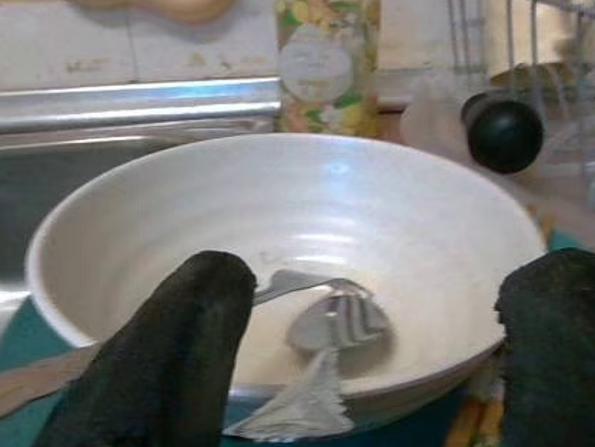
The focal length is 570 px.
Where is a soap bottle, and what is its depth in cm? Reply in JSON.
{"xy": [328, 12], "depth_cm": 41.6}
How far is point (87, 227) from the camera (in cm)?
20.2
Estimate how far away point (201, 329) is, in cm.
8.0
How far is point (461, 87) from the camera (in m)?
0.504
